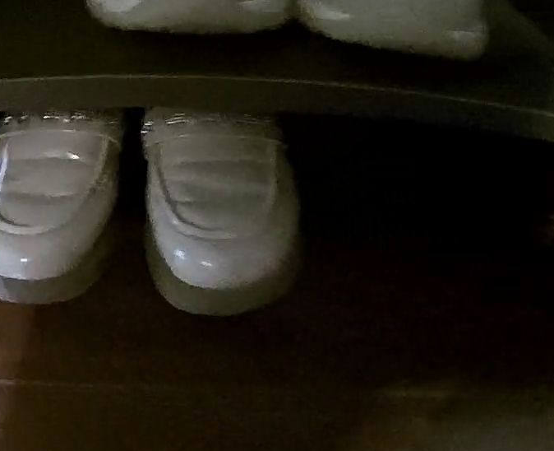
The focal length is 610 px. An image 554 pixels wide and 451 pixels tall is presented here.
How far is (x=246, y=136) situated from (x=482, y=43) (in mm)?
138

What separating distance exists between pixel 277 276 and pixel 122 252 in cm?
9.2

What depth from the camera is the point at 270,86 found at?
11.00 inches

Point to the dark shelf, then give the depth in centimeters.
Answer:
(208, 86), 27.6 centimeters

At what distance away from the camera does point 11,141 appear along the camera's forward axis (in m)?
0.32

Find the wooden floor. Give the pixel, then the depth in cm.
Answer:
[126,432], 26.5 cm

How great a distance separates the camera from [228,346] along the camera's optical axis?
12.12 inches

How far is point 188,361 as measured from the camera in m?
0.30

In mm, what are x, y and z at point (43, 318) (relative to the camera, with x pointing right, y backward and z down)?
(-122, -302, 48)

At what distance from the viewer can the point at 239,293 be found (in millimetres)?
313

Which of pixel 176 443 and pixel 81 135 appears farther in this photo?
pixel 81 135

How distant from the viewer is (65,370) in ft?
0.93

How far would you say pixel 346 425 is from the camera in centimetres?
28.4

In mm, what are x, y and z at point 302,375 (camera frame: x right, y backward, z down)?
(14, -301, 74)

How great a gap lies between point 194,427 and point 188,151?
146 millimetres

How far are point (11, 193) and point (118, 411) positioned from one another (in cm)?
13.2

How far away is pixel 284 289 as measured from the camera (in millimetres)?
332
